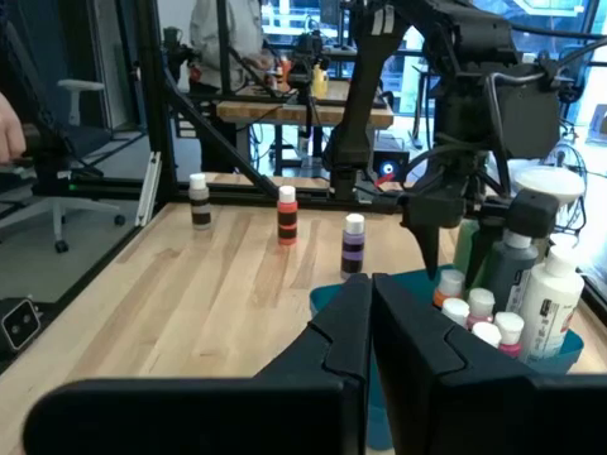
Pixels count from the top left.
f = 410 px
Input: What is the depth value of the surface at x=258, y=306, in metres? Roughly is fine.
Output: 0.57
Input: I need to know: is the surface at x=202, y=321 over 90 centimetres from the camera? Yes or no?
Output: no
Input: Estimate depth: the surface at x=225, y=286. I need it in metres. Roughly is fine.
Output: 0.61
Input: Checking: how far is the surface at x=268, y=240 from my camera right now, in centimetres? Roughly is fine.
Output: 73
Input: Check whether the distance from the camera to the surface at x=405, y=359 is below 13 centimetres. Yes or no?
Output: yes
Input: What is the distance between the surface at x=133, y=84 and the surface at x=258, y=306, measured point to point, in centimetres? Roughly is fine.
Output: 371
